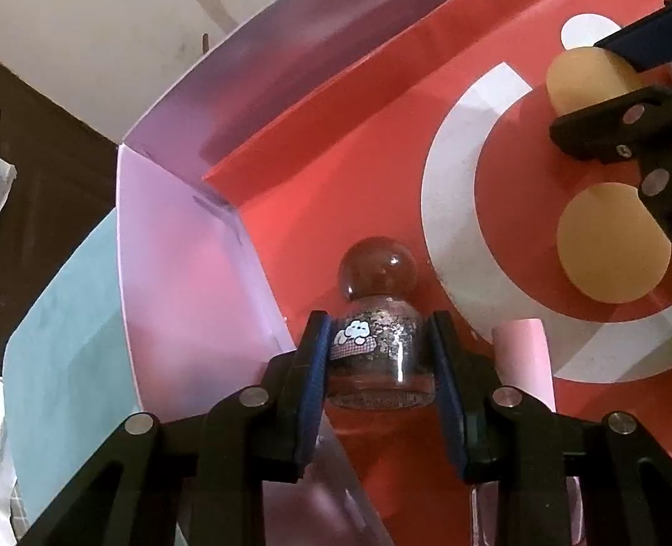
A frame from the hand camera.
Question: how far past the surface at (351, 2) is the surface at (426, 59), depth-wise
Round it. Say it as you would aloud.
Answer: Two centimetres.

Question: Along the viewing direction, how far away is the surface at (121, 251)? Round it. Say it as you would aloud.
Answer: Twelve centimetres.

Question: Distance between the surface at (397, 308) and the surface at (121, 251) please
Round it. Say it as you would aloud.
Answer: Nine centimetres.

Question: Is the camera more than 7.4 centimetres away from the surface at (396, 494)? Reply YES or NO.
Answer: YES.

Question: Can you tell how far the surface at (670, 62) is from the camera? Round it. Say it as you would aloud.
Answer: Eight centimetres.

